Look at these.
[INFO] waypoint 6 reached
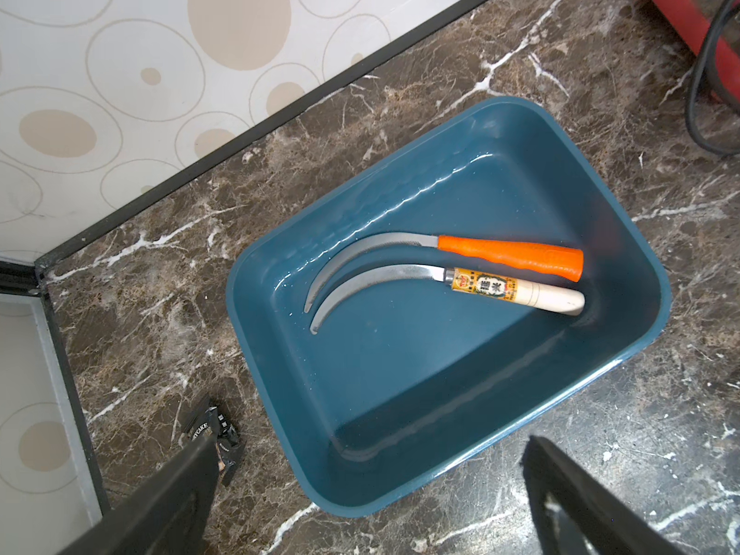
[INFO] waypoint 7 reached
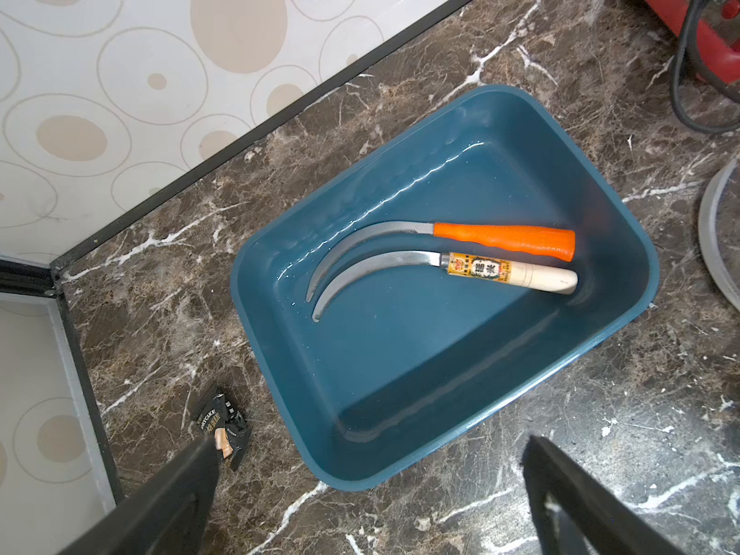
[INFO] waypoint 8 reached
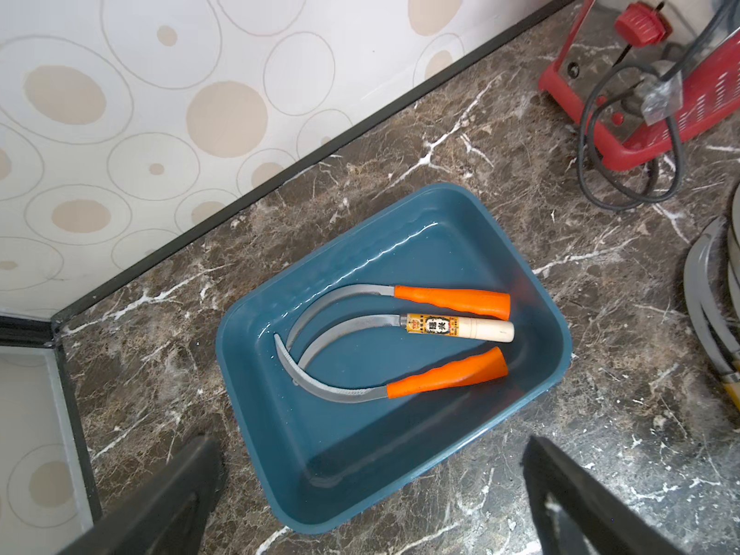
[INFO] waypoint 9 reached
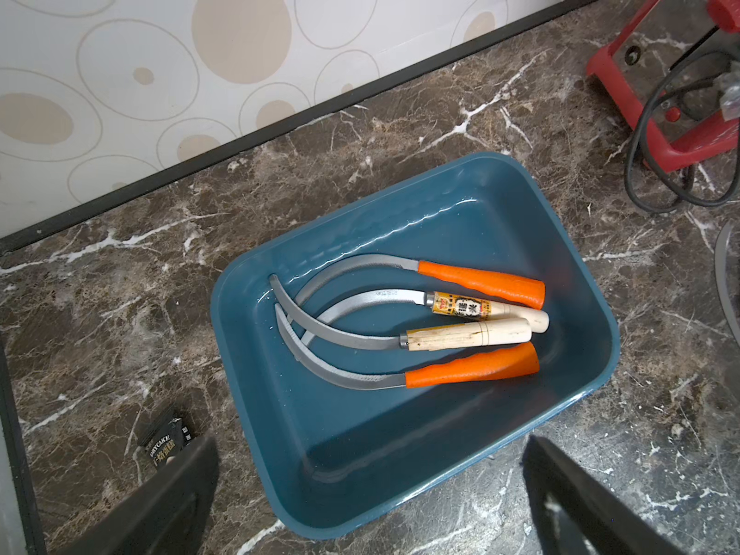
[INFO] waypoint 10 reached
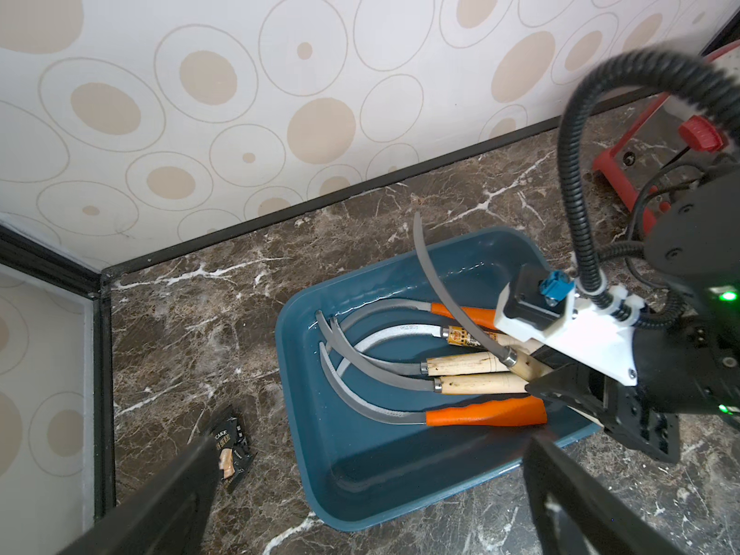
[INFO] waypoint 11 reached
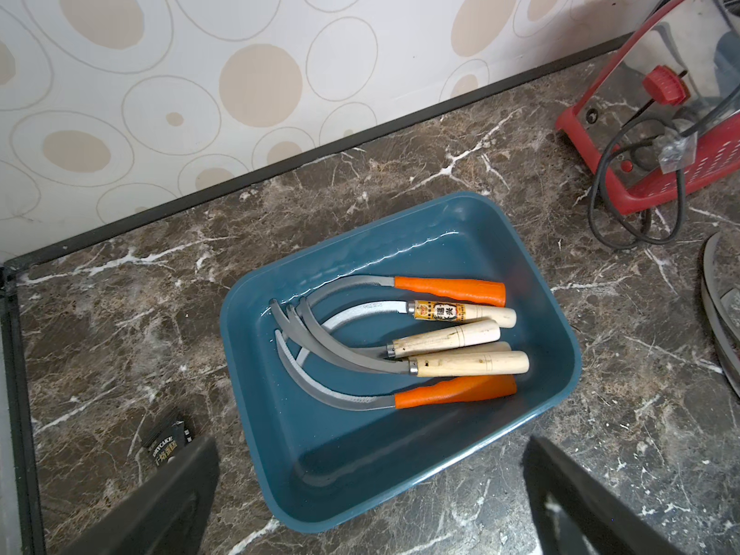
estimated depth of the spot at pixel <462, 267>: 0.424 m
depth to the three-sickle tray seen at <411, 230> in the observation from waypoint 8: 0.426 m
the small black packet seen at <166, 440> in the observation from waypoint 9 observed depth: 0.313 m
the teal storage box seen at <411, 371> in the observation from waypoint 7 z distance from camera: 0.337 m
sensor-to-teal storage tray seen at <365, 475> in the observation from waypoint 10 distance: 0.372 m
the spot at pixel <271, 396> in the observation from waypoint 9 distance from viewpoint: 0.330 m
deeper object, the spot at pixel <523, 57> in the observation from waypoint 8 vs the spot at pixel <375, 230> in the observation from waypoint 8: the spot at pixel <523, 57> in the observation from waypoint 8
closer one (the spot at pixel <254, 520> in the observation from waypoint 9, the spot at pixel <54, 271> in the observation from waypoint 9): the spot at pixel <254, 520> in the observation from waypoint 9
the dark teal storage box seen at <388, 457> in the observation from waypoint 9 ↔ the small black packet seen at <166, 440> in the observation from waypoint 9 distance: 0.224 m
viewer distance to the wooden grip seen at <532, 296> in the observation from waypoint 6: 0.306 m
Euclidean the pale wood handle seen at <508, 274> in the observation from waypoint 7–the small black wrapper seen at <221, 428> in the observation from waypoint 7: 0.342 m
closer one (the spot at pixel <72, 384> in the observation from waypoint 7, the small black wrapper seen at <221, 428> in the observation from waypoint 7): the small black wrapper seen at <221, 428> in the observation from waypoint 7
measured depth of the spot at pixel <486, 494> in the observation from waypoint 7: 0.311 m
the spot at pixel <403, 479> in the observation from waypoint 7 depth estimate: 0.324 m
